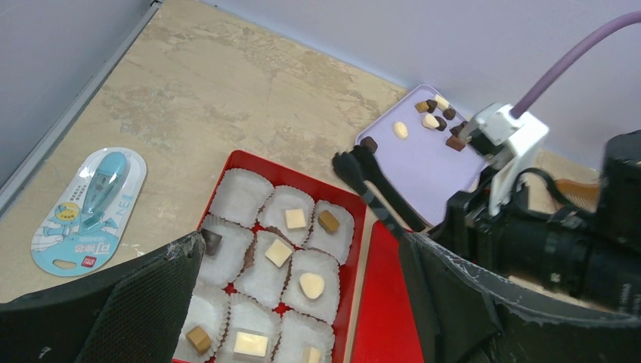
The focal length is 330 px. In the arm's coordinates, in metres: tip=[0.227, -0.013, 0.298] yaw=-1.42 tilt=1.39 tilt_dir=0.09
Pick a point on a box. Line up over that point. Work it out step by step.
Box: pixel (281, 175)
Going straight down, the gripper lands at: (235, 323)
Gap right in the image ≈ 0.034 m
Gap up in the image ≈ 0.193 m
Image right, in the arm's axes = (cos(yaw), sin(yaw)) = (cos(-1.42), sin(-1.42)) = (0.150, -0.989)
Image up, in the arm's axes = (-sin(yaw), cos(yaw)) = (0.989, 0.150)
Move = gap right × image right + gap up × image up = 0.034 × (0.150, -0.989) + 0.193 × (0.989, 0.150) = (0.196, -0.005) m
Goal = tip + move = (0.227, -0.013) + (0.196, -0.005) = (0.423, -0.018) m
Distance to move = √(0.196² + (-0.005)²) = 0.196 m
Lined up already (within 0.02 m)? 0.196 ≥ 0.02, so no
